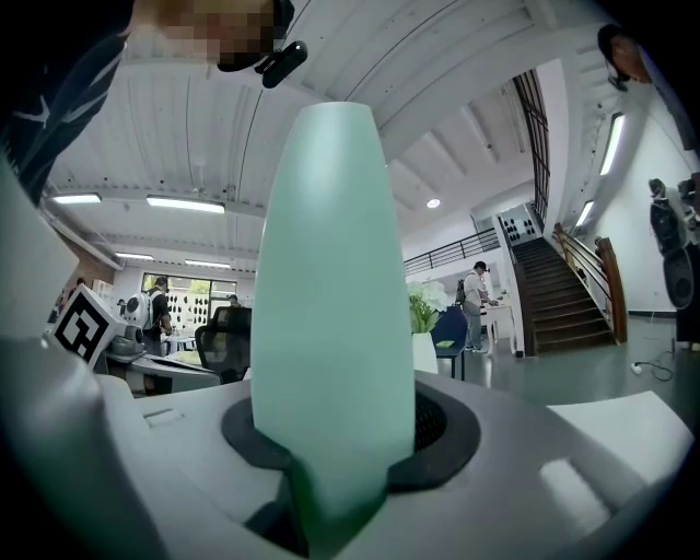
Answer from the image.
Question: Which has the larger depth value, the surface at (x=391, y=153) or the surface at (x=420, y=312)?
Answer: the surface at (x=391, y=153)

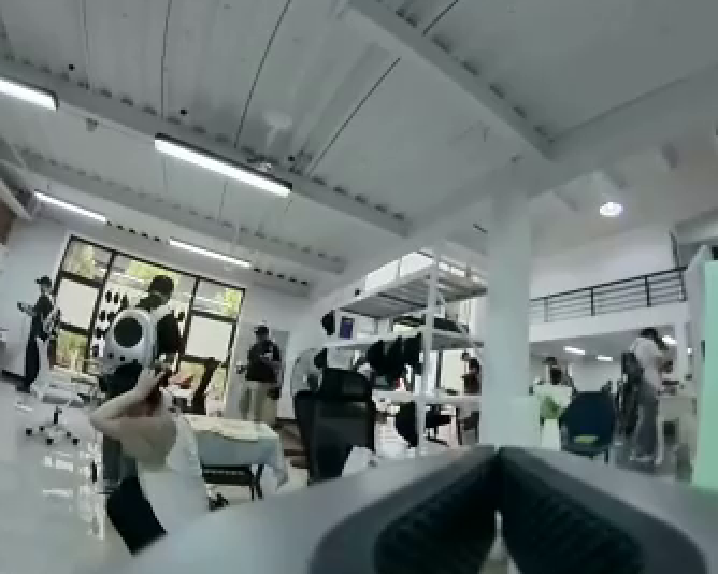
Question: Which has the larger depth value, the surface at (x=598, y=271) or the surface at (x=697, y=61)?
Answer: the surface at (x=598, y=271)

